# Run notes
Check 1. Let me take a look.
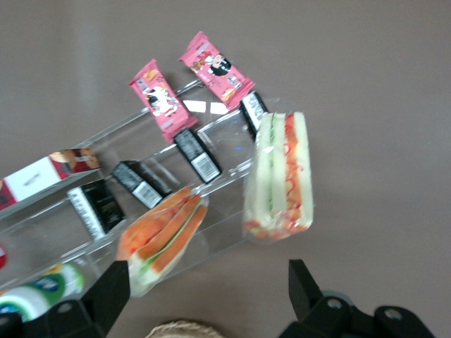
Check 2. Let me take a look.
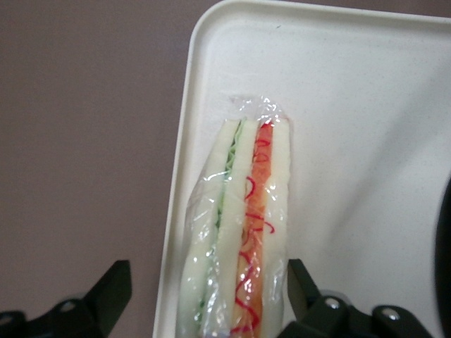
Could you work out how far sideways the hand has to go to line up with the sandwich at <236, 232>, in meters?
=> Right 0.014 m
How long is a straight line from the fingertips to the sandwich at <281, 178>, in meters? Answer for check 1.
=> 0.119 m
